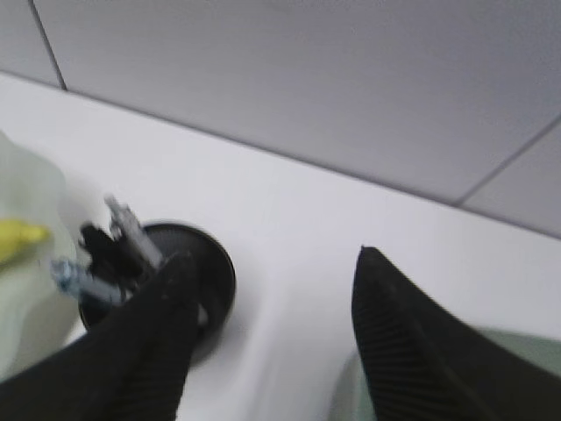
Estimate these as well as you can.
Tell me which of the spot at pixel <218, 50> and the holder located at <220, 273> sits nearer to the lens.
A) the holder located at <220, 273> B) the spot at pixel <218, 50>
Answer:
A) the holder located at <220, 273>
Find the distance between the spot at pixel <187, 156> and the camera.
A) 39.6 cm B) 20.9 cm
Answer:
A) 39.6 cm
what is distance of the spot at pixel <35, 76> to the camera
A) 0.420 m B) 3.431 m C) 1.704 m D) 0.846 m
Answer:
A) 0.420 m
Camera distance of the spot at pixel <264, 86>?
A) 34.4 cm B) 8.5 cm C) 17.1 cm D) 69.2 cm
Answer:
A) 34.4 cm
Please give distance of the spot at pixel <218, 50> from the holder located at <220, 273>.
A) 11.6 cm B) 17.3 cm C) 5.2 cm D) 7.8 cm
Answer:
B) 17.3 cm
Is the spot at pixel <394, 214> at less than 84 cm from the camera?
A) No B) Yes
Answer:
B) Yes
